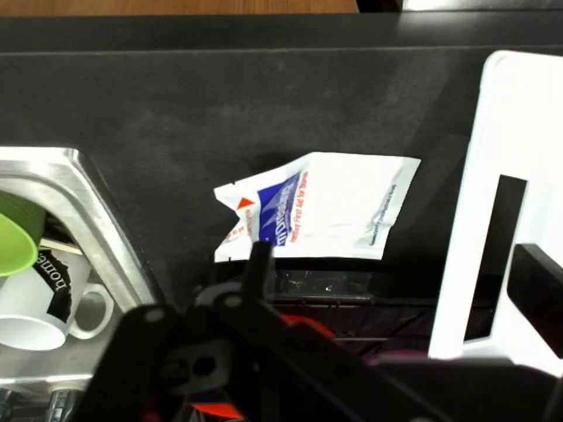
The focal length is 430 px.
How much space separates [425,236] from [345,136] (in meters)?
0.132

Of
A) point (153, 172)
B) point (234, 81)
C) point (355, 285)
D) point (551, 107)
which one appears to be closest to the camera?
point (551, 107)

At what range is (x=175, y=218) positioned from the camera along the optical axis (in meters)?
0.328

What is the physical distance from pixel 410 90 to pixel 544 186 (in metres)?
0.089

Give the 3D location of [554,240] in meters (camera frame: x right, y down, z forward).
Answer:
(0.147, 0.016, 0.221)

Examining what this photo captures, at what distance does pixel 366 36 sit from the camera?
0.224 metres

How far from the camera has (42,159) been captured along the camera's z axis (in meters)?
0.272

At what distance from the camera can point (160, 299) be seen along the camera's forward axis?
0.419 meters

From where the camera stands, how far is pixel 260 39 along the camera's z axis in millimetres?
225

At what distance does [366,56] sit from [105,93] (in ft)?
0.469

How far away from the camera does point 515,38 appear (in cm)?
22.0

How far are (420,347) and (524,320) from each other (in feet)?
0.663

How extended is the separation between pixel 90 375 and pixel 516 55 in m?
0.581

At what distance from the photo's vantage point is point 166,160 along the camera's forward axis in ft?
0.924

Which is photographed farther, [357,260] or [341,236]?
[357,260]

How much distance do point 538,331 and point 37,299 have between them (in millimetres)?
537

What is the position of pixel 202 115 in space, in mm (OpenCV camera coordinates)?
(-45, -56, 255)

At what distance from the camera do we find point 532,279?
0.138 meters

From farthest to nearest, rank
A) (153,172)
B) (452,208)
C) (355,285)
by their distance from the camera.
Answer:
(355,285), (452,208), (153,172)

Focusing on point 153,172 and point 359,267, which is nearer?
point 153,172

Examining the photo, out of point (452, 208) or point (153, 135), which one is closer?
point (153, 135)

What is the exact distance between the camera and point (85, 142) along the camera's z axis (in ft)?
0.887

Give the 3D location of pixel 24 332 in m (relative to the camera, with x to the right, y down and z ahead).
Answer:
(-0.300, 0.142, 0.530)
